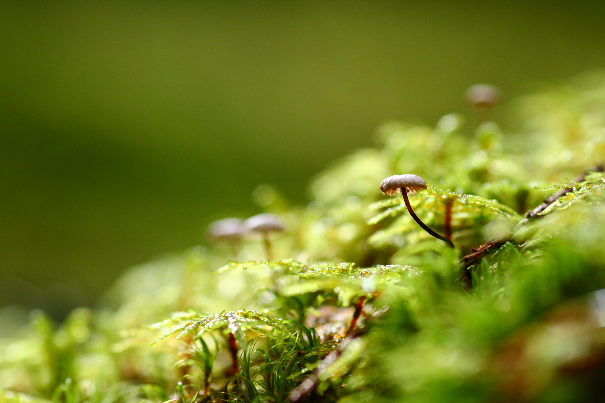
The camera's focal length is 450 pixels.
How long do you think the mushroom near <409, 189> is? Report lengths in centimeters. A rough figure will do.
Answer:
2 cm
